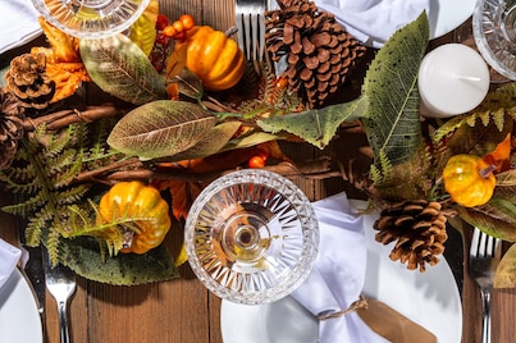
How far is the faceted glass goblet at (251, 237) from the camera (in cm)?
64.4
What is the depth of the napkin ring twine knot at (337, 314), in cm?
69.5
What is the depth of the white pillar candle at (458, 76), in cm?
65.0
